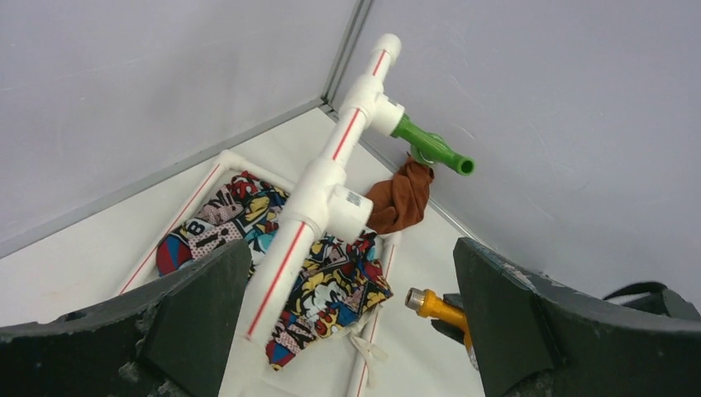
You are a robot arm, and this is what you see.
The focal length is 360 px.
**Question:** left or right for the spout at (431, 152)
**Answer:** right

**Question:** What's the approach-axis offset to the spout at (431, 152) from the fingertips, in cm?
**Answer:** 20.2 centimetres

